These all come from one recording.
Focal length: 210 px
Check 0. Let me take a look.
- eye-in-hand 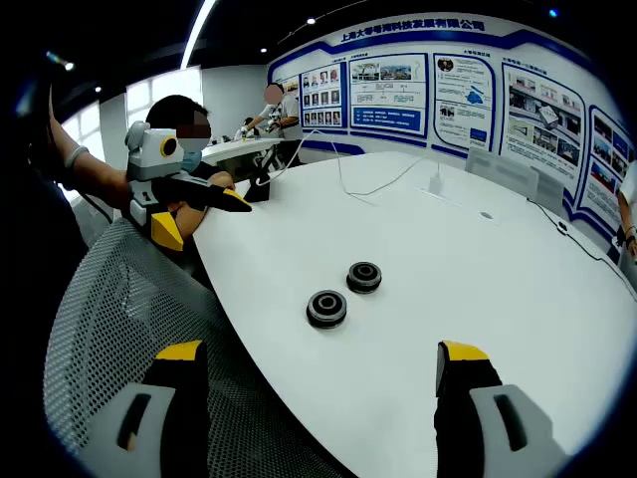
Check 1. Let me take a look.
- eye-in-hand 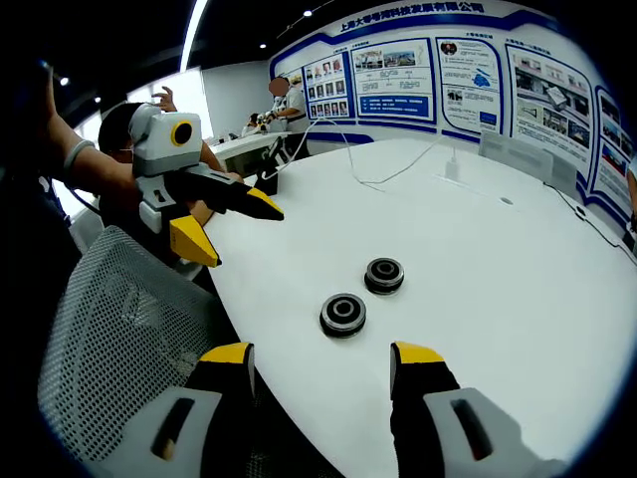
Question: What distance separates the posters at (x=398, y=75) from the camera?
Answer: 66.6 inches

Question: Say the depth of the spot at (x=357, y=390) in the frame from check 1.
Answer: 5.5 inches

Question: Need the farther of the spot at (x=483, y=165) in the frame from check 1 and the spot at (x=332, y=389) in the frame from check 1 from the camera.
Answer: the spot at (x=483, y=165) in the frame from check 1

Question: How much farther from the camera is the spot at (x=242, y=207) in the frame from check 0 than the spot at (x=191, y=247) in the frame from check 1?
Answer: 4.1 inches

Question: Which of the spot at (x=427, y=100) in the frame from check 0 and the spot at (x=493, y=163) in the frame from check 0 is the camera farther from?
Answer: the spot at (x=427, y=100) in the frame from check 0

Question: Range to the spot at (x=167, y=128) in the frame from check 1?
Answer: 5.3 inches

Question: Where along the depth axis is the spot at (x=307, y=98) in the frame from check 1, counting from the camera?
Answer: 119.3 inches

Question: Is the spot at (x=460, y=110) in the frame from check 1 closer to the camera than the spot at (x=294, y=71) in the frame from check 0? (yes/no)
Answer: yes

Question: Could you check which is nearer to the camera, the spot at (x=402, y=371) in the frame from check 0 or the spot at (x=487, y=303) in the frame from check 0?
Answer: the spot at (x=402, y=371) in the frame from check 0

